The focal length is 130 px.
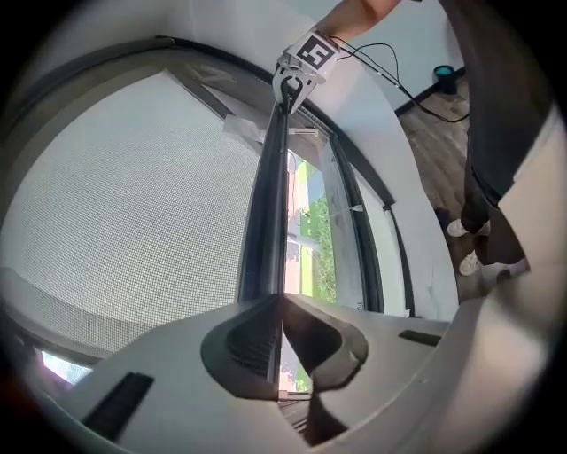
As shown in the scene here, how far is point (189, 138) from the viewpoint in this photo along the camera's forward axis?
31.4 cm

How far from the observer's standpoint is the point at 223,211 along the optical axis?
37.8cm

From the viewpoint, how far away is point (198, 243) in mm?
294

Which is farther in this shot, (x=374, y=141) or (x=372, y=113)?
(x=374, y=141)

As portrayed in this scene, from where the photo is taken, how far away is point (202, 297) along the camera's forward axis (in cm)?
26.5

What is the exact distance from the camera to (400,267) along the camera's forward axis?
0.737 meters

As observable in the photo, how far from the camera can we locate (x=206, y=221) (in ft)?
1.072

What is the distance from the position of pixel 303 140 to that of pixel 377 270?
1.969ft

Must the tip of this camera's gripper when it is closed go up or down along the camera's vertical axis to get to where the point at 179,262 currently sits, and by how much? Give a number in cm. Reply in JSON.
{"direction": "down", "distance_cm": 2.7}

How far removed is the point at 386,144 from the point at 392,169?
0.205 metres

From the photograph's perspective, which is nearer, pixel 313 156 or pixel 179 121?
pixel 179 121

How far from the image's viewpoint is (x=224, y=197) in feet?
1.279

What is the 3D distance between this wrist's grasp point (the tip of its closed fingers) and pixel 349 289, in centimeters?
25.8

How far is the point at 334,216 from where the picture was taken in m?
0.427

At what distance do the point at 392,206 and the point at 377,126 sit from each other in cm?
74.7

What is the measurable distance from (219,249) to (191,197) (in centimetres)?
15.6

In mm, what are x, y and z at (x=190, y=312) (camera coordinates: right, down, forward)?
(-209, 191, 231)

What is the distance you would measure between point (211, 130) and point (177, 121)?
12.5cm

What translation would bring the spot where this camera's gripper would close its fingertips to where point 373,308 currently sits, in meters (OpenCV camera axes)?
(0.175, 0.115, 0.110)

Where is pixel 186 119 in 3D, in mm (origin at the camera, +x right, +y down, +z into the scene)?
(-318, -350, 307)

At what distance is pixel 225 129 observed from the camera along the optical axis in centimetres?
43.0

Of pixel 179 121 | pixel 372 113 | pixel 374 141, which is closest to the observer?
pixel 179 121

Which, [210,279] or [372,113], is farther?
[372,113]

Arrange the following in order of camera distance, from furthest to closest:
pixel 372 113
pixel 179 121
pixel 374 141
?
pixel 374 141 > pixel 372 113 > pixel 179 121

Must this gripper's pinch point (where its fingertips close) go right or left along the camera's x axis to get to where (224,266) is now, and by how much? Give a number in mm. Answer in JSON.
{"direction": "left", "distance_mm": 169}

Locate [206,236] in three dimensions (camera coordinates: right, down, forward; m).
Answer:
(-0.200, 0.025, 0.318)

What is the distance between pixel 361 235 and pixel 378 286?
124mm
